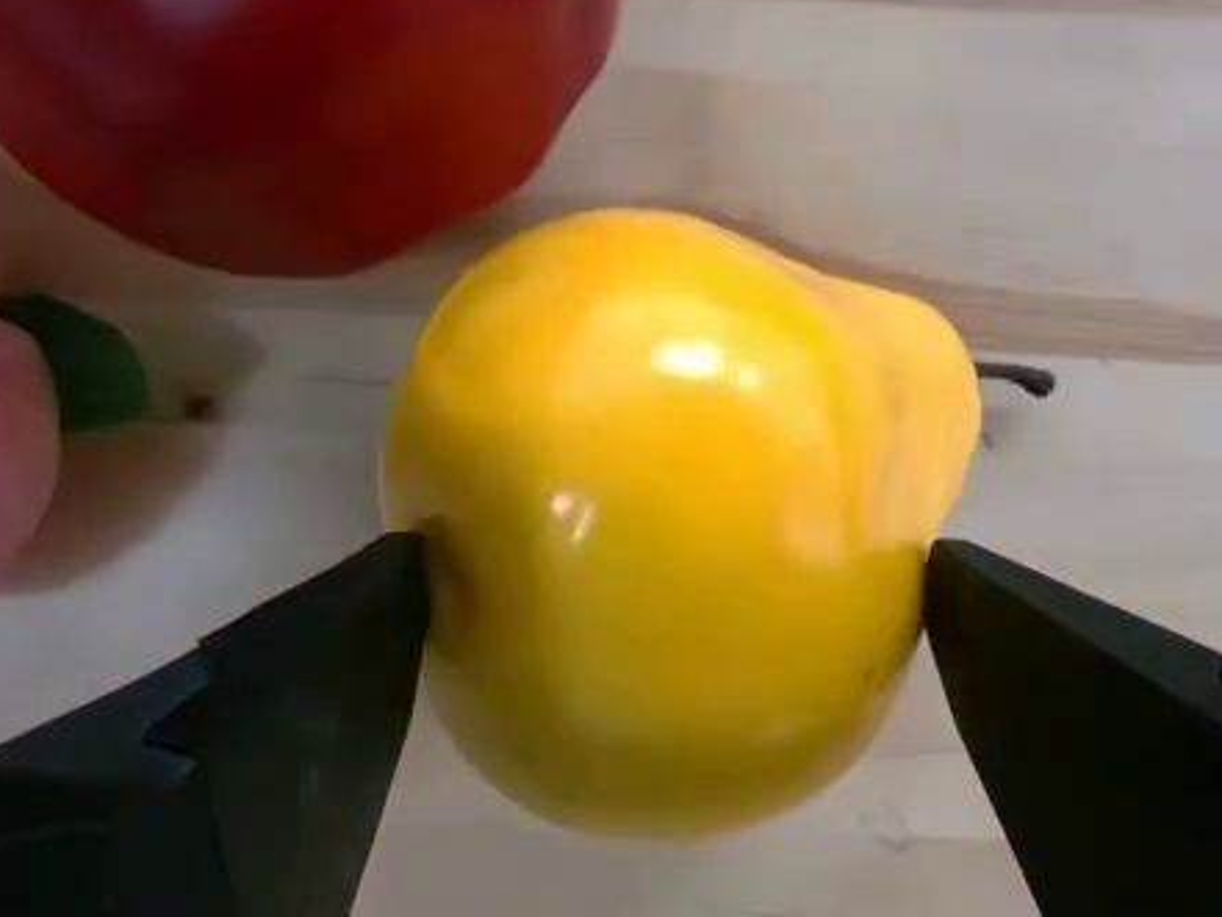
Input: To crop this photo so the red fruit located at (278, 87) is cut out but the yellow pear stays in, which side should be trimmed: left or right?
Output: left
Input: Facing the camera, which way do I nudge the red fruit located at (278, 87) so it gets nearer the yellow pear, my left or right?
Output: left
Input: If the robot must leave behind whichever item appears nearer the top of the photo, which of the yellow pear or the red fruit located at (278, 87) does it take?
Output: the yellow pear
